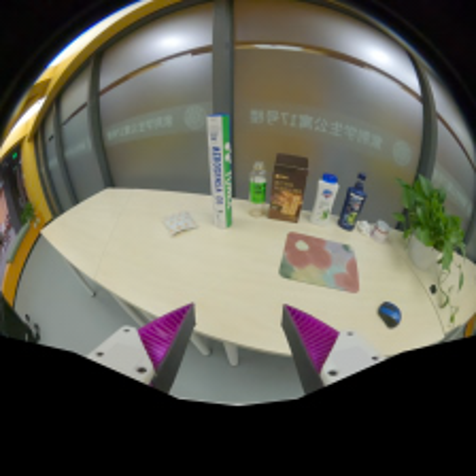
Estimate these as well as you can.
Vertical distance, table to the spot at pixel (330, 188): 162 millimetres
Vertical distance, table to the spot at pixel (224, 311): 0 millimetres
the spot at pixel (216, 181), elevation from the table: 186 millimetres
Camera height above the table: 414 millimetres
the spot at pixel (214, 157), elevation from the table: 264 millimetres
